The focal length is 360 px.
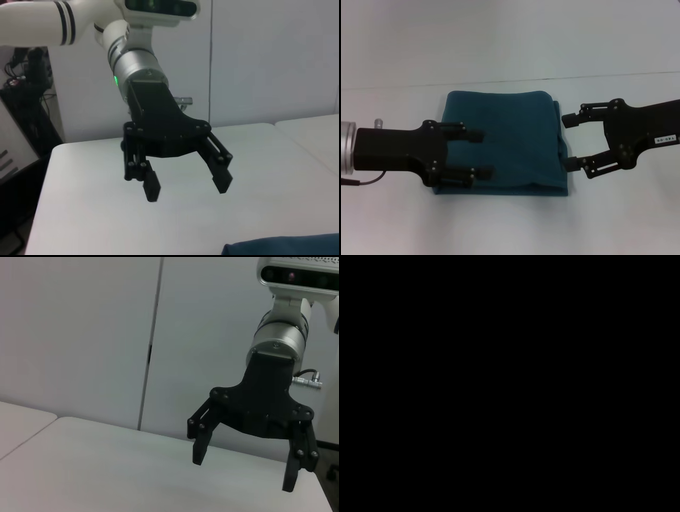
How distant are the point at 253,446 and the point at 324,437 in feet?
6.055

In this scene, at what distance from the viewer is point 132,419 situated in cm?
85.9

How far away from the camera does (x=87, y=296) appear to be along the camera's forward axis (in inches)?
31.43

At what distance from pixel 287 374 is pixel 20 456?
0.519 meters

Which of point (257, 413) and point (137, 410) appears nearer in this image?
point (257, 413)

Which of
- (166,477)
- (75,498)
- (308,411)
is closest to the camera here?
(308,411)

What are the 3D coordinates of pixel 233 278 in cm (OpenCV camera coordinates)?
(13.1, -21.8, 74.0)

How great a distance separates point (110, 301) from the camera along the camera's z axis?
0.793 meters

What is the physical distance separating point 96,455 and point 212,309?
38.4cm

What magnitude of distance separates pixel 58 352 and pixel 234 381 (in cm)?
41.2

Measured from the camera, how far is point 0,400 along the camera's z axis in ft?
2.960

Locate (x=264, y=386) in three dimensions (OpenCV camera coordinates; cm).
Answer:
(9.3, 0.2, 35.2)

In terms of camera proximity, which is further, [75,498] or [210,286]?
[210,286]

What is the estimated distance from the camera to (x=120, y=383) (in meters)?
0.841

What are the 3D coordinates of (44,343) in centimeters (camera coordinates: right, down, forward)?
(-29.1, -9.6, 84.5)

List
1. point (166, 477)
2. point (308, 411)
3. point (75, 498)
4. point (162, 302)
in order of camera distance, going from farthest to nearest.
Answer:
point (162, 302) > point (166, 477) > point (75, 498) > point (308, 411)

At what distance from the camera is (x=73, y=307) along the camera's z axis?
2.660ft

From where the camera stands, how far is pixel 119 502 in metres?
0.574

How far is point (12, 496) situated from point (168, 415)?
388 millimetres

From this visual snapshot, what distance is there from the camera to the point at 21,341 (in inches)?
33.64

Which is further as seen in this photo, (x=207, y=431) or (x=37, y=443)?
(x=37, y=443)

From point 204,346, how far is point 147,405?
7.61 inches

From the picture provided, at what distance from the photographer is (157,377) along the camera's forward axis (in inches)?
32.42
